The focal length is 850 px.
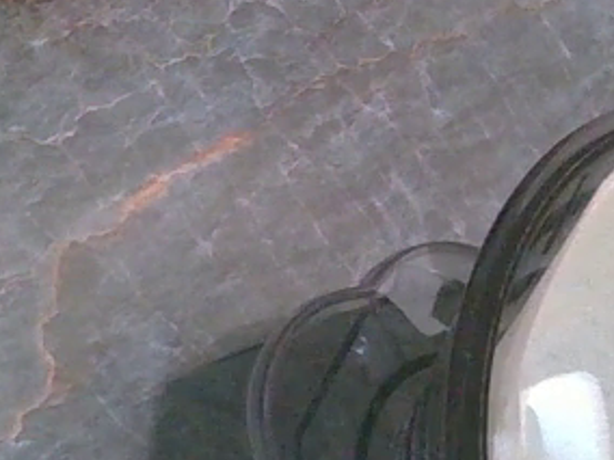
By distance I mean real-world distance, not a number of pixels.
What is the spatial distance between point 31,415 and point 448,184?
17.2 cm

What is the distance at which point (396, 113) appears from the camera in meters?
0.320

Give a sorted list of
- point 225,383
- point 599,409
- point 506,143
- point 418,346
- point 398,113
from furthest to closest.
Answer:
point 506,143
point 398,113
point 225,383
point 418,346
point 599,409

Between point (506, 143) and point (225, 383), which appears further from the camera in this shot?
point (506, 143)

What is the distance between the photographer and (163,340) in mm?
258

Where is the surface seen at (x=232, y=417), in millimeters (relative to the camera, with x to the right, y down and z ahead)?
(-23, 59, 262)

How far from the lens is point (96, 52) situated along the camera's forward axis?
0.271 metres

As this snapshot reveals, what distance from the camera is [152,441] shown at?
0.249m

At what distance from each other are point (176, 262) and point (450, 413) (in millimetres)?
175

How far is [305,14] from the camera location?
1.023ft

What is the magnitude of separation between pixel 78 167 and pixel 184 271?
4.6cm

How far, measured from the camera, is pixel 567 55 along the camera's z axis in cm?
36.8

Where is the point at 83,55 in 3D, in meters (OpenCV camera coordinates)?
(-0.071, -0.055, 0.269)

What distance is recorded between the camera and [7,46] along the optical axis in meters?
0.259

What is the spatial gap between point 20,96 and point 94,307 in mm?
68

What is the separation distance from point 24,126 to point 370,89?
12.6cm

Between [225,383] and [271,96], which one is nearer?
[225,383]

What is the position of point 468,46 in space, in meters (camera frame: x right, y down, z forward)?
(0.064, -0.073, 0.344)

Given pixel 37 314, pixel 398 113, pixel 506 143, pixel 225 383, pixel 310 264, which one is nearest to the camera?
pixel 37 314

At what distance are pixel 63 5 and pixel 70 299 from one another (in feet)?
0.311

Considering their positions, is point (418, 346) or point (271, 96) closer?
point (418, 346)

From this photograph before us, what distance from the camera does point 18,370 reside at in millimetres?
237

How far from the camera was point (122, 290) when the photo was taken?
0.256m
